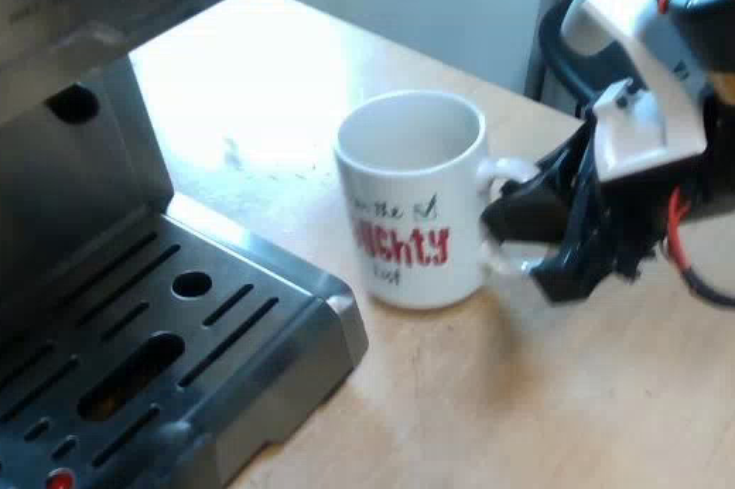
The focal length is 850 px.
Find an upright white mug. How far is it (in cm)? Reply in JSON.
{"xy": [412, 207], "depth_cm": 42.6}
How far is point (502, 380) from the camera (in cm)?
47.3
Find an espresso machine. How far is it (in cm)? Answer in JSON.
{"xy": [75, 207], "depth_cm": 41.2}
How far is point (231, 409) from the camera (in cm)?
37.8
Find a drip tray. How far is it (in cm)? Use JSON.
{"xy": [132, 348], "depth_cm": 39.1}
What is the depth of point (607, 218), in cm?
37.3
